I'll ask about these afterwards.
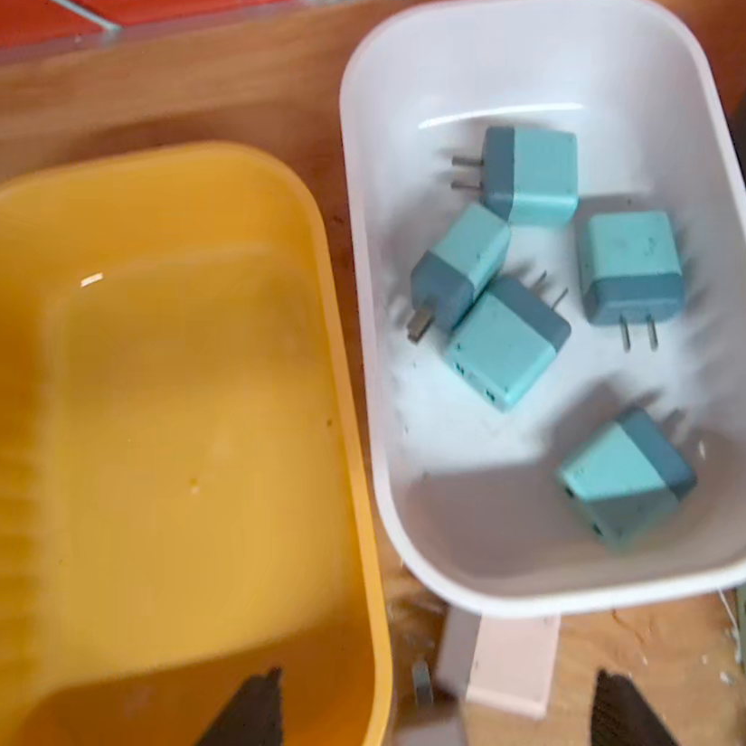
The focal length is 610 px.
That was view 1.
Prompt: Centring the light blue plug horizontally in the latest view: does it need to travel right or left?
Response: left

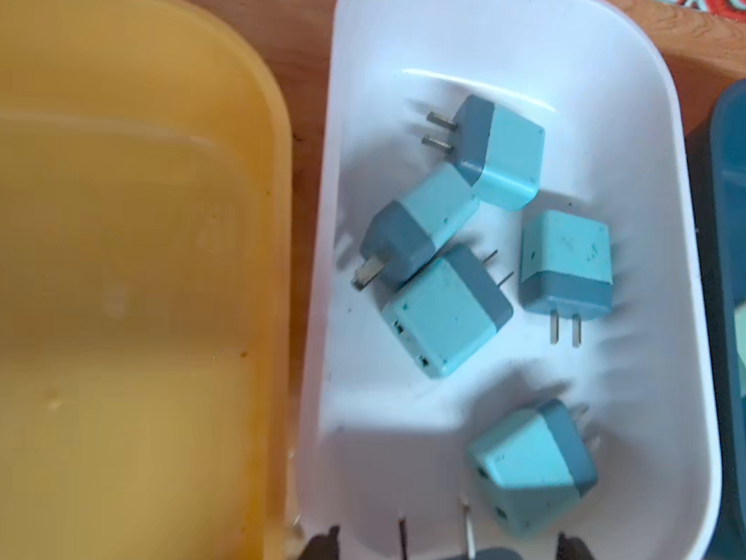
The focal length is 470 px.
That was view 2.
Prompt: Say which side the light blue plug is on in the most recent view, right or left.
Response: right

